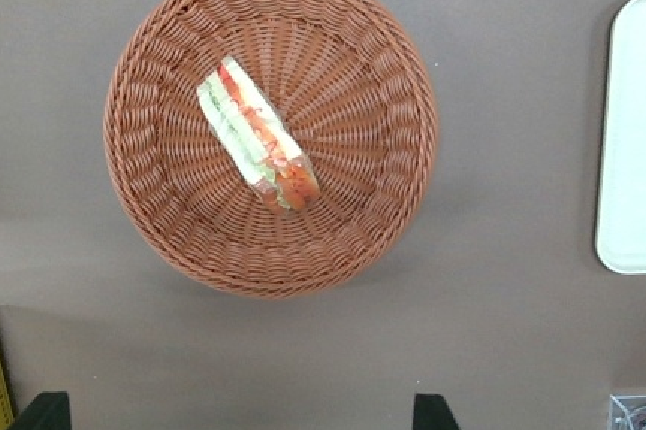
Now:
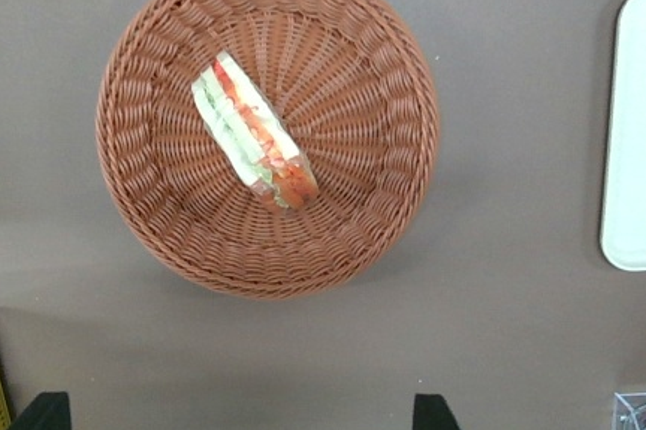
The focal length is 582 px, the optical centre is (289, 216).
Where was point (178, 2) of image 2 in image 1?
[185, 7]
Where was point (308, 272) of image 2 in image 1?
[309, 272]
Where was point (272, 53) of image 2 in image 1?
[276, 57]
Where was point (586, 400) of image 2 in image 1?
[582, 402]
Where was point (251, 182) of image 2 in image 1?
[255, 181]
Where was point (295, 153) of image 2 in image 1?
[297, 153]
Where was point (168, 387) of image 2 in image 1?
[169, 386]
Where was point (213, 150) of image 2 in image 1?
[217, 151]
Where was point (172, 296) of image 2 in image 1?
[175, 295]
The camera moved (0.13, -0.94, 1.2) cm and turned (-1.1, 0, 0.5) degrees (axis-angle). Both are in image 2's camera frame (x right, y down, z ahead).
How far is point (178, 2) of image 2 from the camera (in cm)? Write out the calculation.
In image 1: (185, 7)
Lens distortion: small
With the camera's turn undone = (185, 7) rotated by (1.1, 0, -0.5) degrees = (182, -5)
Parallax in y = -5 - 2 = -7 px, too small to triangulate
Estimated depth ≈ 47.9 cm
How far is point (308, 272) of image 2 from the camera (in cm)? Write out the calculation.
In image 1: (309, 272)
Lens distortion: small
With the camera's turn undone = (309, 272) rotated by (1.1, 0, -0.5) degrees = (309, 261)
Parallax in y = 261 - 272 = -11 px
Pixels from centre = 261 - 216 = 45 px
Depth = (focal length * move down - pixels from centre * move ahead) / parallax = (582 * (-0.94) - 45 * 1.2) / (-11) = (-547.08 - 54) / (-11) = -601.08 / (-11) = 54.6 cm
